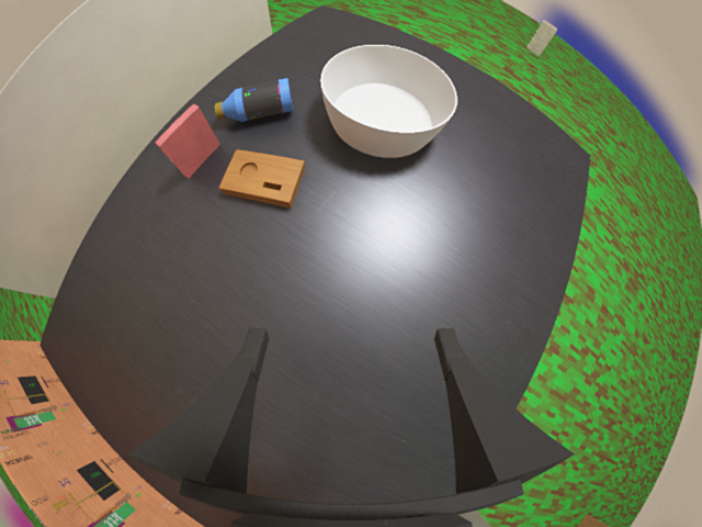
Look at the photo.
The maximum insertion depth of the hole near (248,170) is 7 mm.
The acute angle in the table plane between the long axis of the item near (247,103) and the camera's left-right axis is 12 deg.
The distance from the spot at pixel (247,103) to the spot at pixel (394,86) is 278 mm.
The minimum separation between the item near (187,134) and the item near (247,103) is 32 mm.
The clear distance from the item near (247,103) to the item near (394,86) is 55 mm.
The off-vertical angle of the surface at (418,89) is 14 deg.
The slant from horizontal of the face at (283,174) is 0 deg.
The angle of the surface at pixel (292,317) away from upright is 90 deg.
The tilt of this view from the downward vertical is 12 deg.
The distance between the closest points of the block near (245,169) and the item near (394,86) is 73 mm.
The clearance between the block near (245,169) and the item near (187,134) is 51 mm.
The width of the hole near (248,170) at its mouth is 28 mm.
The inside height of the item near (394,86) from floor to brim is 85 mm.
